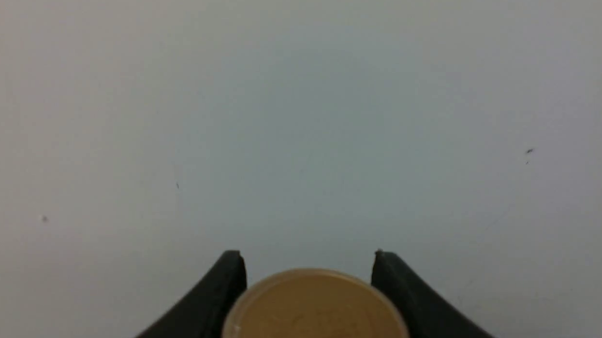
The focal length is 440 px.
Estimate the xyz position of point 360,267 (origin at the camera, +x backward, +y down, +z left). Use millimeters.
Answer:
(-251, 57, -34)

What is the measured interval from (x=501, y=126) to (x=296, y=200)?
11.7cm

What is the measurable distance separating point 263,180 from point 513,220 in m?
0.160

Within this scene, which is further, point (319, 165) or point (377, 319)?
point (319, 165)

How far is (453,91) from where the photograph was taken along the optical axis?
8.58 inches

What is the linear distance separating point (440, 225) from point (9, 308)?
230mm

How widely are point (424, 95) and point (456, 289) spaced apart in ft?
0.453

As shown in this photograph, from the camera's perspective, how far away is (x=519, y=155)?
24.7 cm

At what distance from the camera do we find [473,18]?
0.667 feet

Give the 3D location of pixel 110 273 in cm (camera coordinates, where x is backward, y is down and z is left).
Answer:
(-21.7, 5.2, 9.5)

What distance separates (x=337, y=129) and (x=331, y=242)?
0.066 meters

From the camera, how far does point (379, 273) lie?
0.351ft

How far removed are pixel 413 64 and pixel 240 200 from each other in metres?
0.106

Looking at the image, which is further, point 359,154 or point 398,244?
point 398,244

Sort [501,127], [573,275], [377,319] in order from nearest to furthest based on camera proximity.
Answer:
[377,319], [501,127], [573,275]

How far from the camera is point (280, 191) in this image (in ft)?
0.717

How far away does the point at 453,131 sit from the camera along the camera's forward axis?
0.750 feet

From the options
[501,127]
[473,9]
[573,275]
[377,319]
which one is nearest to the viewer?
[377,319]

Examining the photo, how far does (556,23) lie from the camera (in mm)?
213

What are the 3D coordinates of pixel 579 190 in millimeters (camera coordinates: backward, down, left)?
(-271, 14, -172)

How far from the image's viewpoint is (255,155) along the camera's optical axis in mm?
208

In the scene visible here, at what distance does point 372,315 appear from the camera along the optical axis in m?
0.076

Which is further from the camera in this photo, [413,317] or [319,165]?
[319,165]
